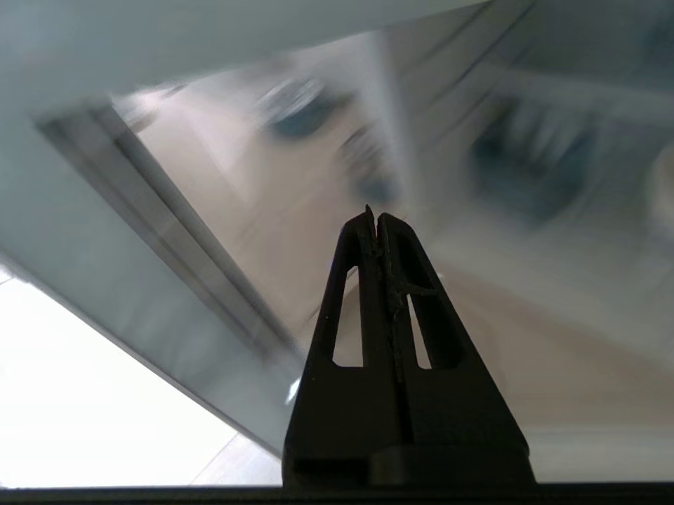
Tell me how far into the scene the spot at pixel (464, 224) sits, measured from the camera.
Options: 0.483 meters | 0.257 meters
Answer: 0.483 meters
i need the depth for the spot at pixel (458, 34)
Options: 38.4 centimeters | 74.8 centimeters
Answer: 38.4 centimeters
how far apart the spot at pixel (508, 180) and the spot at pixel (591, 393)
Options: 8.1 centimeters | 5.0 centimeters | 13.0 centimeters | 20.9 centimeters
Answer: 20.9 centimeters
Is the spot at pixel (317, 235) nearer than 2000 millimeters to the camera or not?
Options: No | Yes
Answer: Yes
